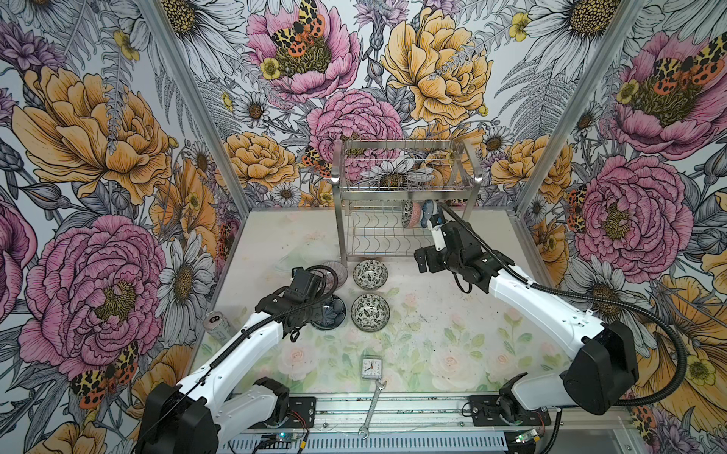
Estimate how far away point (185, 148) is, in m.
0.861
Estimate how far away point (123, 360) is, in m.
0.648
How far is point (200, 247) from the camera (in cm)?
93.9
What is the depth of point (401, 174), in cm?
113.9
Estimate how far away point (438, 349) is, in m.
0.863
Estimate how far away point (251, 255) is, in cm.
106.6
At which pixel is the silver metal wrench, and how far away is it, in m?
(379, 387), 0.790 m
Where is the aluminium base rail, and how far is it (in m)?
(329, 425), 0.747 m
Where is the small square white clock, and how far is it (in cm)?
(372, 364), 81.3 cm
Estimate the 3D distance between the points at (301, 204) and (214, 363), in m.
0.871
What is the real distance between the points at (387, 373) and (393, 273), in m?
0.336
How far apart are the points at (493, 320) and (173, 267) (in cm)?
97.5
